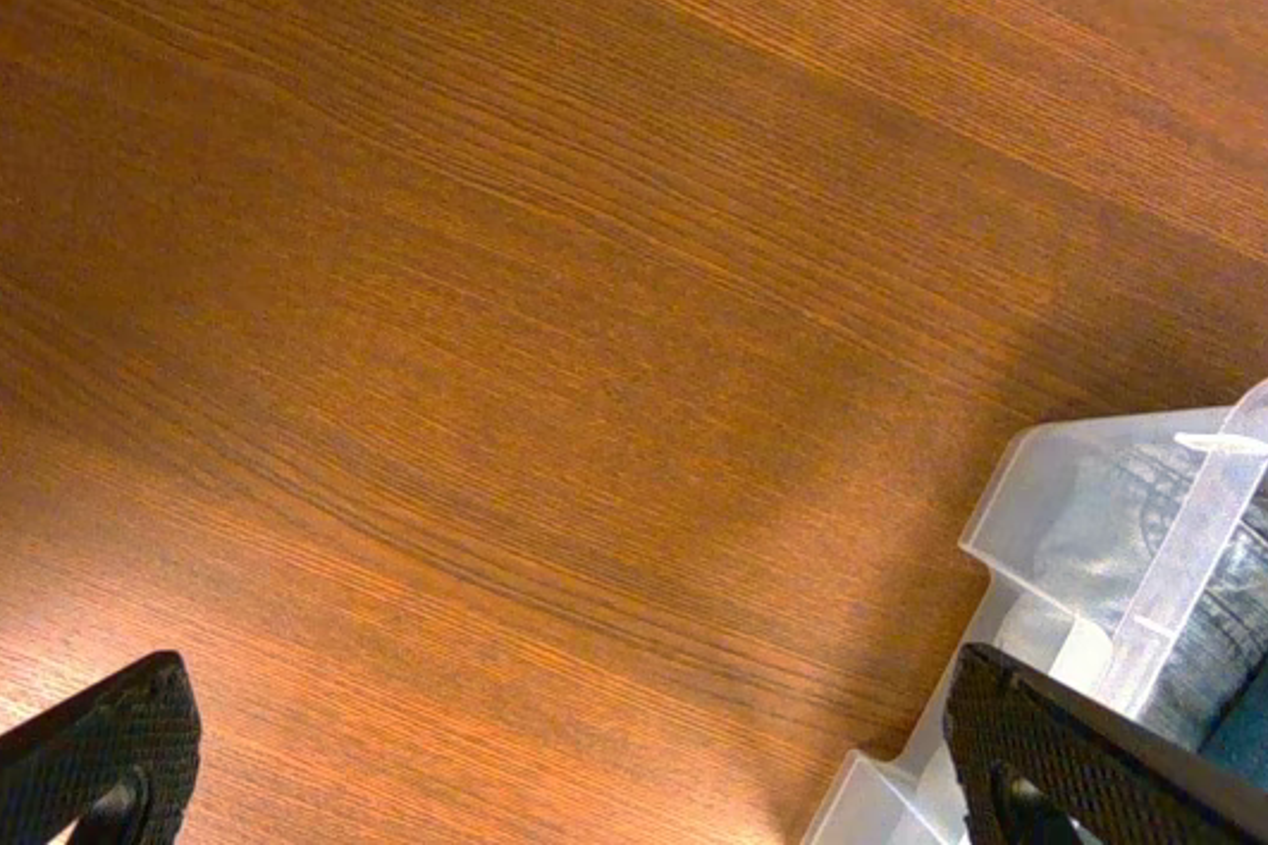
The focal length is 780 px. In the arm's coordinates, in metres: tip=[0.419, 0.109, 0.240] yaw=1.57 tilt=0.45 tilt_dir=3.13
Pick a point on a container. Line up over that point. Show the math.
Container: at (1262, 440)
Spot straight below the gripper: (570, 488)
Error right in the image ~ 0.189 m
Error up in the image ~ 0.029 m
Image right, in the arm's axes = (cos(yaw), sin(yaw)) = (cos(1.57), sin(1.57)) = (0.001, 1.000)
Image up, in the arm's axes = (-sin(yaw), cos(yaw)) = (-1.000, 0.001)
Move = error right * image right + error up * image up = 0.189 * (0.001, 1.000) + 0.029 * (-1.000, 0.001) = (-0.029, 0.189) m
Target = tip + move = (0.419, 0.109) + (-0.029, 0.189) = (0.390, 0.298) m
Distance to move = sqrt((-0.029)**2 + 0.189**2) = 0.191 m
Lined up already (within 0.02 m)? 0.191 >= 0.02, so no
